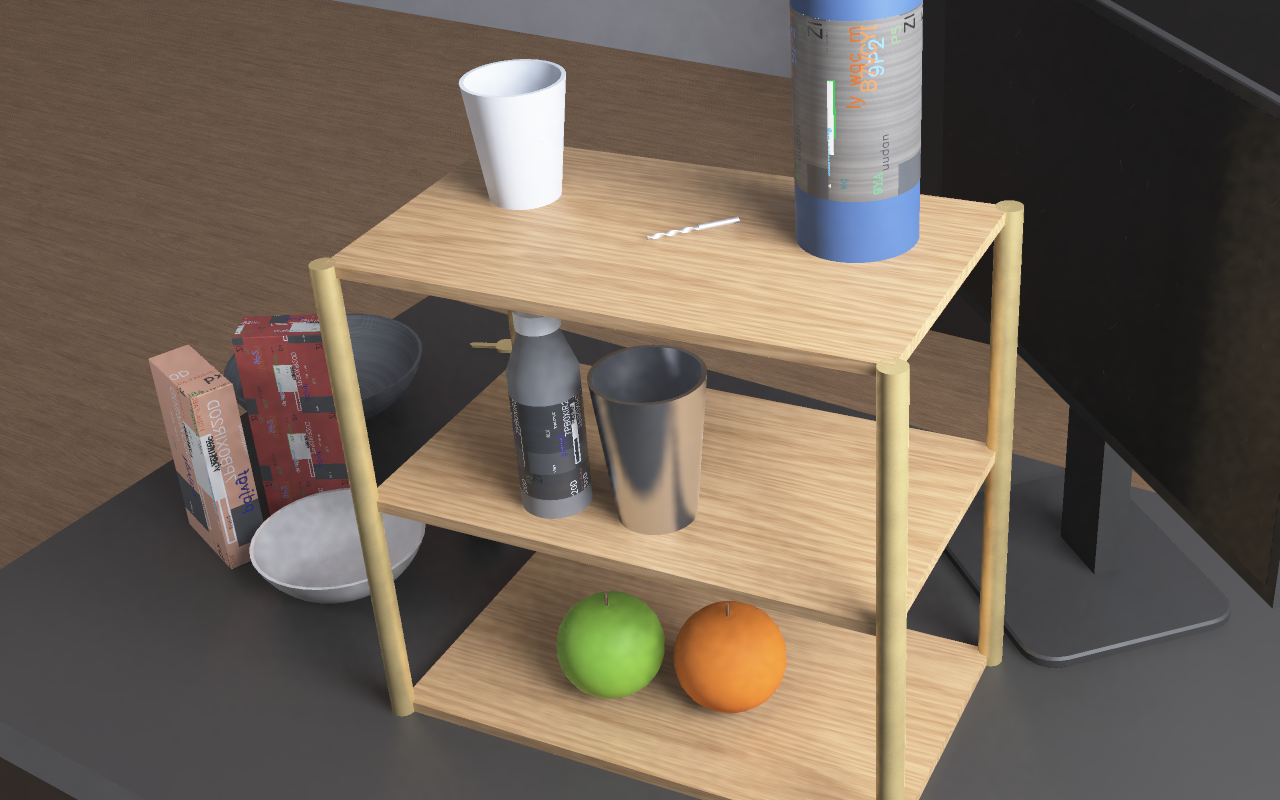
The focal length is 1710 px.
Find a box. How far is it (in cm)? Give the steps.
Pixel: (290, 406)
Edge pixels: (272, 316), (308, 495)
Apparent span = √((308 - 272)² + (495 - 316)²) = 183 px
Actual span ≈ 16.1 cm
Distance = focal length × actual span / apparent span = 1710 × 16.1 / 183 = 150.4 cm
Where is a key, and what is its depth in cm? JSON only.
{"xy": [499, 345], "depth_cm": 173.1}
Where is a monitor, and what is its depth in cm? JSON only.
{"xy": [1124, 311], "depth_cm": 117.9}
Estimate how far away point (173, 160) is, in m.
4.63
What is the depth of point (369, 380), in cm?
168.5
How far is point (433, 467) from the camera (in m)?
1.20
